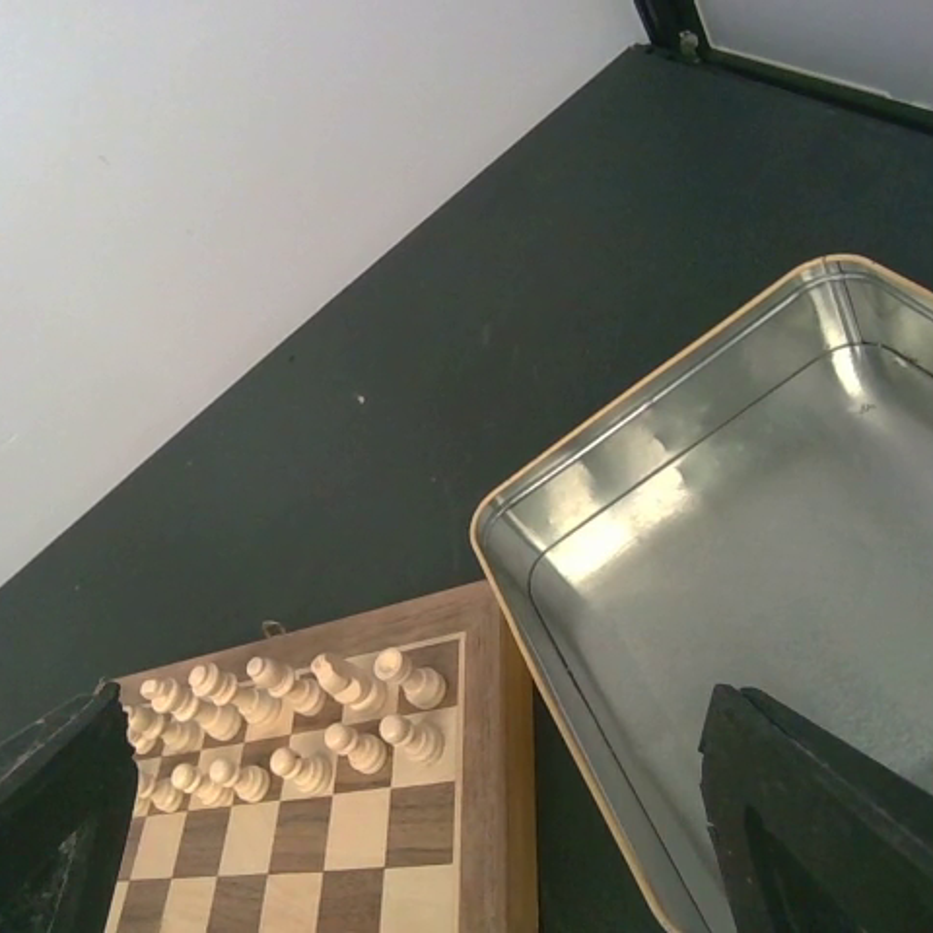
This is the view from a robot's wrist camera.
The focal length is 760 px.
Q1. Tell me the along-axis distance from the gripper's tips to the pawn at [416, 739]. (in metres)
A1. The forward distance from the fingertips along the tool axis to the pawn at [416, 739] is 0.155 metres.

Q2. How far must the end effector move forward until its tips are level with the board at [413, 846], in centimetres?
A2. The fingertips would draw level with the board at [413, 846] after a forward move of 12.4 centimetres.

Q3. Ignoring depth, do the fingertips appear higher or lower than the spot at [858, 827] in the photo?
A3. The fingertips are higher in the photo.

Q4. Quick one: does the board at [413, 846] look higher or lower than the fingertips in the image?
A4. The board at [413, 846] is lower in the image.

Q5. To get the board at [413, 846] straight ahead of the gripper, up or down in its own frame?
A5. In the gripper's frame, pointing straight at the board at [413, 846] requires the gripper to move down.

